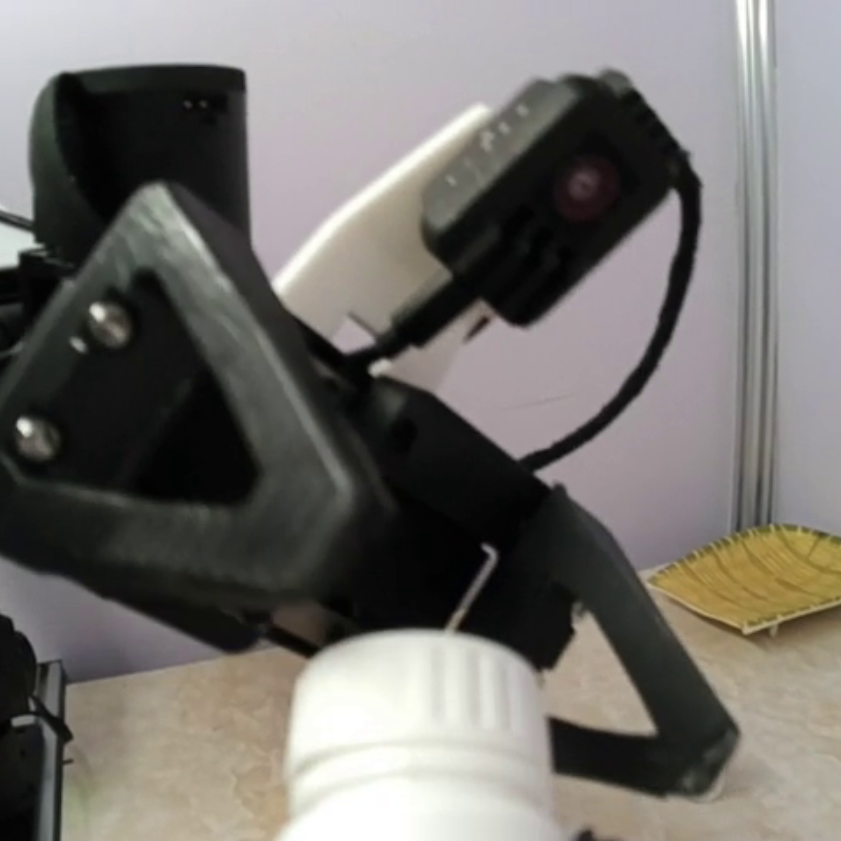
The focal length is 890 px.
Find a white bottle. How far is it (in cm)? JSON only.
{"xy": [419, 734], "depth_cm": 8.6}
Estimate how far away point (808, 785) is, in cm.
52.8
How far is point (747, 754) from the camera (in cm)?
57.0
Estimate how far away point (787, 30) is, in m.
0.816
